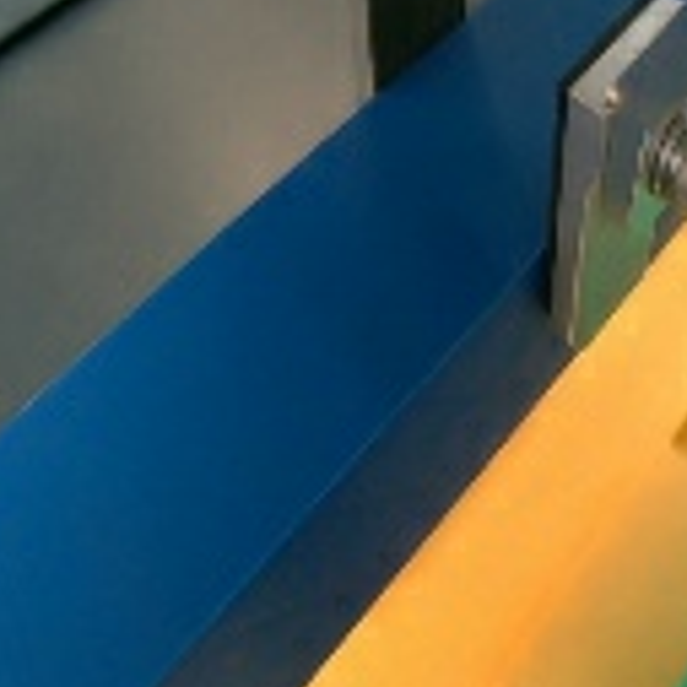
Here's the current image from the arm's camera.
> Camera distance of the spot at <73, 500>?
Around 11.0 cm.
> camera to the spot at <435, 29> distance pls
Estimated at 14.4 cm.
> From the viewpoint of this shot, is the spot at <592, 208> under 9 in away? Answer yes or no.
Yes.
